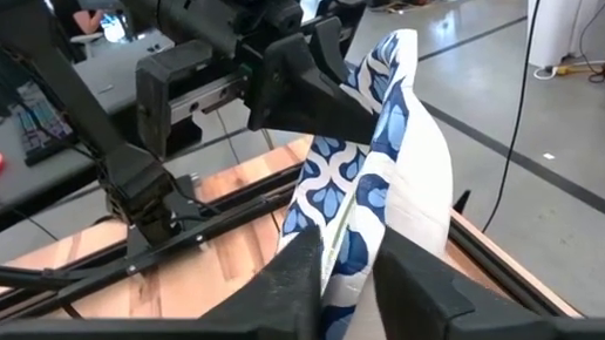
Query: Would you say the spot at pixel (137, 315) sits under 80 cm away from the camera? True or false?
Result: True.
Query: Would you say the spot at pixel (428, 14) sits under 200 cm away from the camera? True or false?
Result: False.
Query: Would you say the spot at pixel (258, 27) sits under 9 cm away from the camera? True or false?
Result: False.
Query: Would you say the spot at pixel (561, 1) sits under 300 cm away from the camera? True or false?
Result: True.
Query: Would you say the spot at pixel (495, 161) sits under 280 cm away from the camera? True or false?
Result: True.
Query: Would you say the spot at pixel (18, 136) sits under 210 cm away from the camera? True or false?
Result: True.
